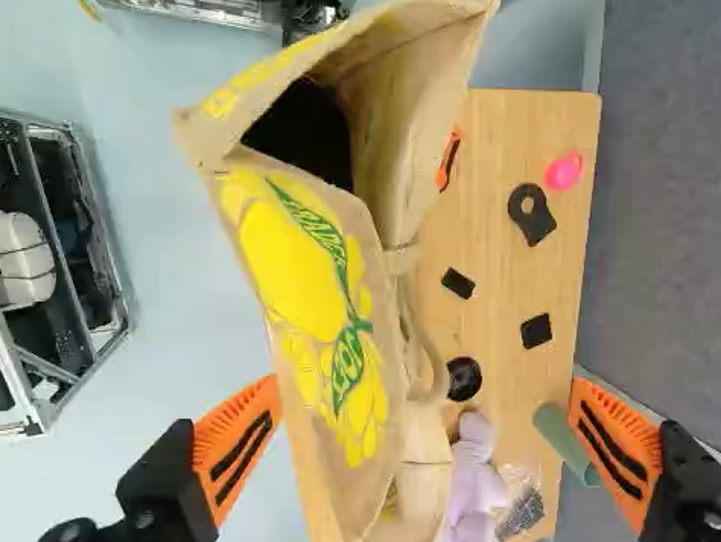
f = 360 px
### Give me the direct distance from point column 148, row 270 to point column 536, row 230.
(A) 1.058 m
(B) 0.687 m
A

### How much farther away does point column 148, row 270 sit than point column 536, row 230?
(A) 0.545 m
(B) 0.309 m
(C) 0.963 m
A

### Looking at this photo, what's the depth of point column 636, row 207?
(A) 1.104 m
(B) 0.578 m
B

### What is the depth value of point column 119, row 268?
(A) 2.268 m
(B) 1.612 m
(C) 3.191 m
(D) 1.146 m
D

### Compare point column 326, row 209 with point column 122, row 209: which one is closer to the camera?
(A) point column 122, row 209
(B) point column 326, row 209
B

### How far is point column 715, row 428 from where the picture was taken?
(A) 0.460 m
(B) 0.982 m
A

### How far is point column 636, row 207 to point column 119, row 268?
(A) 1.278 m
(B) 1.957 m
A

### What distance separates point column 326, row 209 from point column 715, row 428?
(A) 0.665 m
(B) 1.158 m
A

